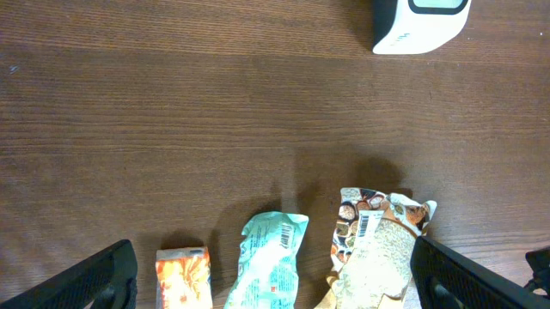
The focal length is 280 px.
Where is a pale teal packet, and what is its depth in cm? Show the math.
Position in the image: (264, 288)
Edge pixels: (239, 257), (296, 266)
Span in pixels = sqrt((296 - 239)^2 + (266 - 257)^2) = 58 px
Physical span: about 6.2 cm
Depth = focal length * physical span / span in pixels = 280 * 6.2 / 58 = 29.9 cm
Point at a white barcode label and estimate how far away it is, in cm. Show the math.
Position in the image: (369, 215)
Edge pixels: (366, 243), (371, 211)
Span in pixels = sqrt((371 - 366)^2 + (243 - 211)^2) = 32 px
Physical span: about 3.7 cm
Depth = focal length * physical span / span in pixels = 280 * 3.7 / 32 = 32.4 cm
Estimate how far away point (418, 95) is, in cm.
36.3
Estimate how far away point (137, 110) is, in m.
0.287
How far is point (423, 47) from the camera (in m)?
0.336
